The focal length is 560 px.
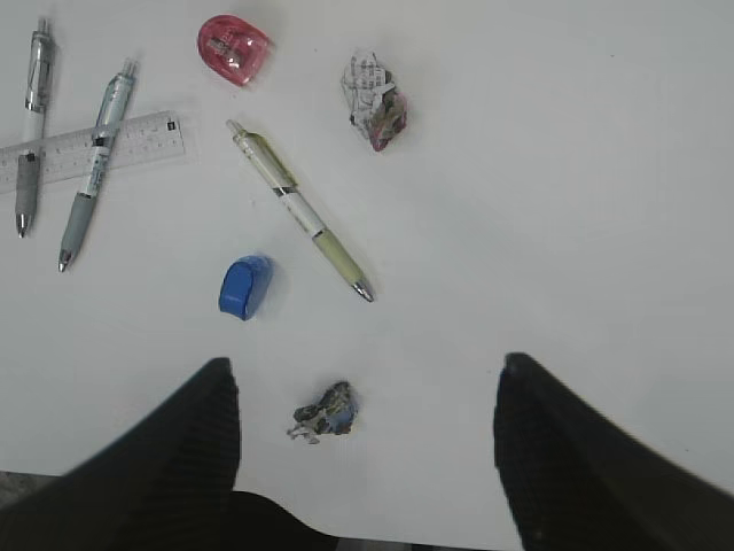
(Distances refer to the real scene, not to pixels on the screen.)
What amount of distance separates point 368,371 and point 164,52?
0.821 feet

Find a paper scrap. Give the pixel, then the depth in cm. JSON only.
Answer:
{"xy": [325, 413], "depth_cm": 34.3}

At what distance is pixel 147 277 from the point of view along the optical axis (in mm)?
383

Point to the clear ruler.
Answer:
[80, 148]

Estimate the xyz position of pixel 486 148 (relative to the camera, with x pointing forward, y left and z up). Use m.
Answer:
(0.351, -0.073, 0.066)

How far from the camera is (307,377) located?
369 mm

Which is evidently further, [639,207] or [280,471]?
[280,471]

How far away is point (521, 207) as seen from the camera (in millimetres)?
349

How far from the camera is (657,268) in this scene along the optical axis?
33.9cm

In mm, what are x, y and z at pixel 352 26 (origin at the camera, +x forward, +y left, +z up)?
(361, 10, 145)

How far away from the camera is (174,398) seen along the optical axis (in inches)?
3.83

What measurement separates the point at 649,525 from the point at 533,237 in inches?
11.67

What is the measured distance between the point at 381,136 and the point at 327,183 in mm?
50

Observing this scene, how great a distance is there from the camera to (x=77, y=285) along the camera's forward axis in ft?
1.278

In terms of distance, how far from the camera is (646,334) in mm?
340

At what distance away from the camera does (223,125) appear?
0.373 metres

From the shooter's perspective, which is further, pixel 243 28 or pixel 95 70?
pixel 95 70

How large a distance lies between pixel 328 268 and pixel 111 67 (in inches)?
7.88
